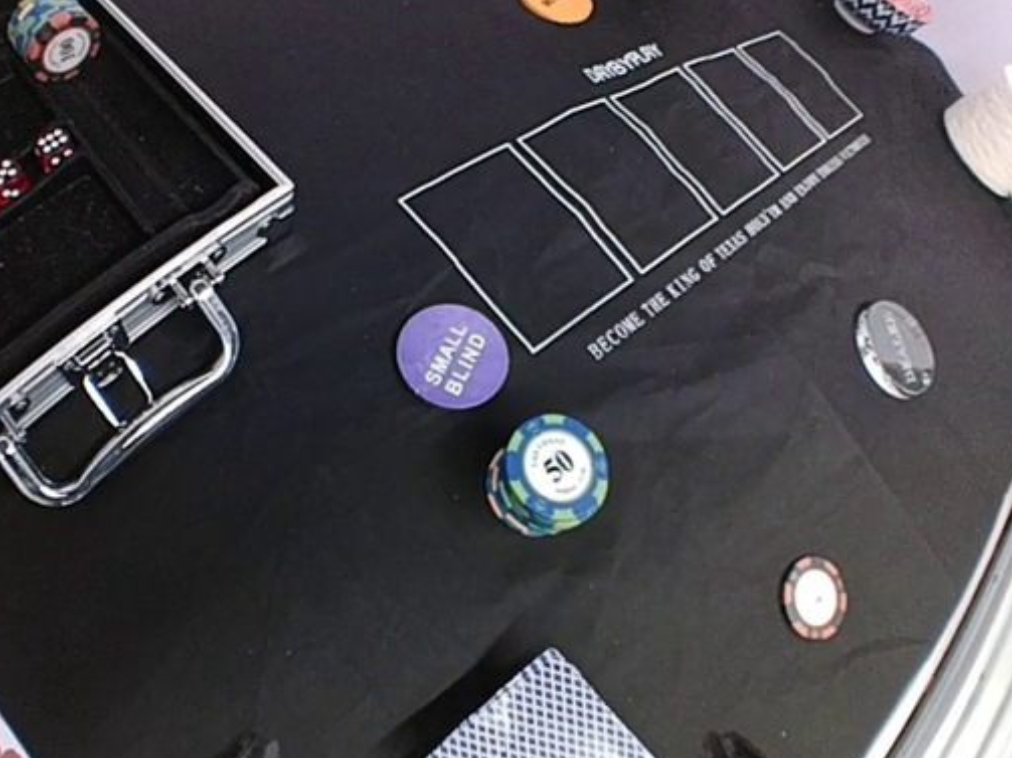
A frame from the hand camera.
### How wide is the purple disc, for grasping purposes?
4.6cm

### Given the case handle and the white mug, return the one closer to the camera.
The case handle

